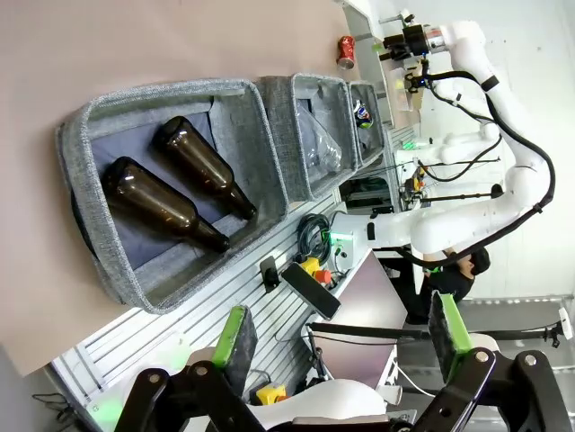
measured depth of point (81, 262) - 308 millimetres
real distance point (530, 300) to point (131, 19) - 4441 millimetres
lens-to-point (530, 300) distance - 3152 millimetres
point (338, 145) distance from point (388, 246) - 422 millimetres
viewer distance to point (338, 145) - 767 millimetres
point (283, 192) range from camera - 499 millimetres
